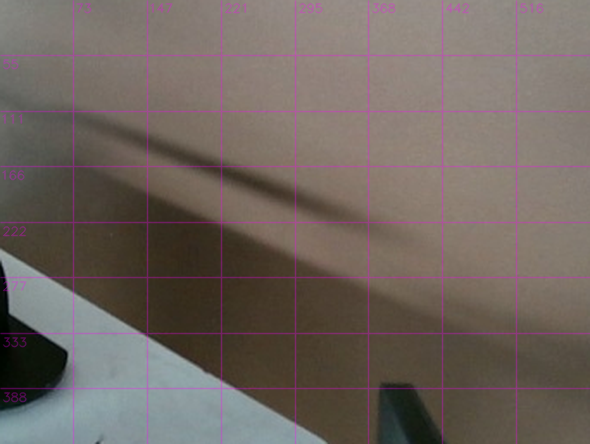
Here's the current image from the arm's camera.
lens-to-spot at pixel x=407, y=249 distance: 0.267 metres
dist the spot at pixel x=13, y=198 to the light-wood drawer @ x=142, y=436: 0.273 metres
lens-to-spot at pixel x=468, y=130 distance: 0.238 metres
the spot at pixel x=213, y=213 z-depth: 0.311 metres
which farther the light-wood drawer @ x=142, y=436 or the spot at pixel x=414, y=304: the spot at pixel x=414, y=304
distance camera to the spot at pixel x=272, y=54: 0.267 metres
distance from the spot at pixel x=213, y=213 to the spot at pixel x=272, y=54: 0.083 metres
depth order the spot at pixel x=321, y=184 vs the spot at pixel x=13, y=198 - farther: the spot at pixel x=13, y=198
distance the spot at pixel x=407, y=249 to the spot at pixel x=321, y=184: 0.043 metres
